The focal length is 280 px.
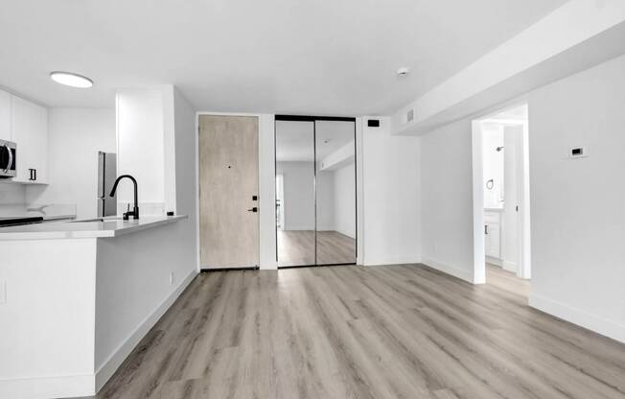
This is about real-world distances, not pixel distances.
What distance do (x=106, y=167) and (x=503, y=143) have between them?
6038 millimetres

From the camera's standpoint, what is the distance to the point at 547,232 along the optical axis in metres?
2.79

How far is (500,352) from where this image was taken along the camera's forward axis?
2062mm

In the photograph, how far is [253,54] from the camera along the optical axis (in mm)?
2658

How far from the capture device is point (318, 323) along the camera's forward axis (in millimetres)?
2570

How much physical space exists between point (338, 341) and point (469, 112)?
10.4 feet

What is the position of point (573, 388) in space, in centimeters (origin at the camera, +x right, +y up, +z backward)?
(154, -112, -165)

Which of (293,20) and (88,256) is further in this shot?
(293,20)

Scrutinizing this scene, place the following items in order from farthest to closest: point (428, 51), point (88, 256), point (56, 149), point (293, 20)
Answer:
point (56, 149)
point (428, 51)
point (293, 20)
point (88, 256)

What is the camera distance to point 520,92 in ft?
9.56

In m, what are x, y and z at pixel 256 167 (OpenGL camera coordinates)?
(-0.92, 0.53, -4.61)

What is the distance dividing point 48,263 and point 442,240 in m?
4.54

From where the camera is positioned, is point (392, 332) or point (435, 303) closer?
point (392, 332)

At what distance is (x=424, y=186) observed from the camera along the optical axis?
192 inches

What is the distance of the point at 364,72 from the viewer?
3.07 metres

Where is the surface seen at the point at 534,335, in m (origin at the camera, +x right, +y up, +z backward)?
(1.83, -1.12, -2.32)

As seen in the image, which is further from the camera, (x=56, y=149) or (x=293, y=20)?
(x=56, y=149)

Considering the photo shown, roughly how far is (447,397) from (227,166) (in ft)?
13.2

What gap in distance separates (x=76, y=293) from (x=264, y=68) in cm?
249

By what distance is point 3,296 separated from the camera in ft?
5.18

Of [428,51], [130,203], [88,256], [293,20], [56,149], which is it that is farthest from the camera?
[56,149]

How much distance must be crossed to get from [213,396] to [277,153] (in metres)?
3.81

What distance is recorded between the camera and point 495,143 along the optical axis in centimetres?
504
